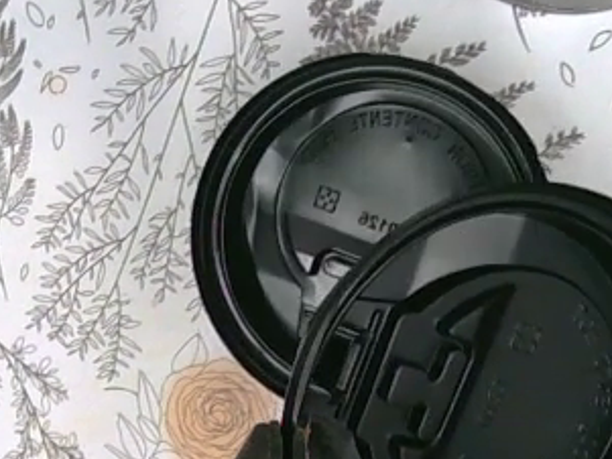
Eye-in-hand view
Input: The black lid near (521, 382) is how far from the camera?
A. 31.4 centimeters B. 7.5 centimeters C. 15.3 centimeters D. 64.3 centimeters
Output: C
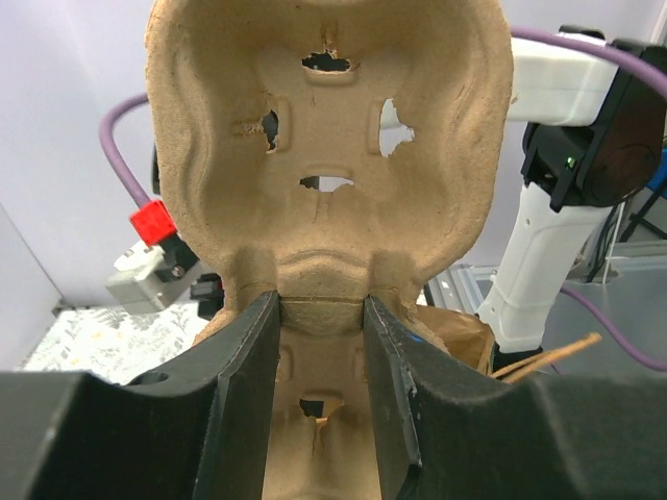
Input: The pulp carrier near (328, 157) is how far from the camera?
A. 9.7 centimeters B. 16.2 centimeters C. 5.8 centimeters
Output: B
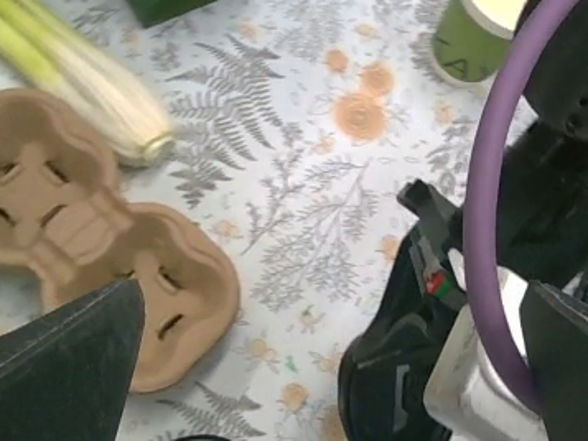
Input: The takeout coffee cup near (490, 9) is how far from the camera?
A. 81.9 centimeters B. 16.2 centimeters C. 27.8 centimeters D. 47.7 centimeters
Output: D
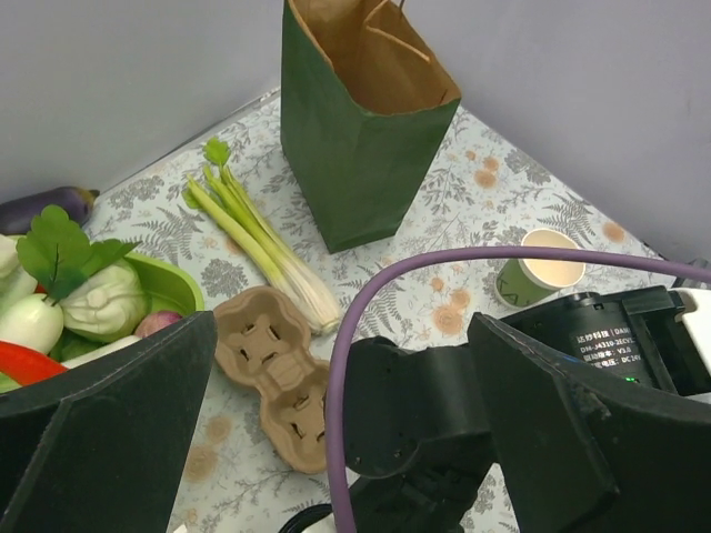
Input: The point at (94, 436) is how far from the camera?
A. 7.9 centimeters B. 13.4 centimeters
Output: A
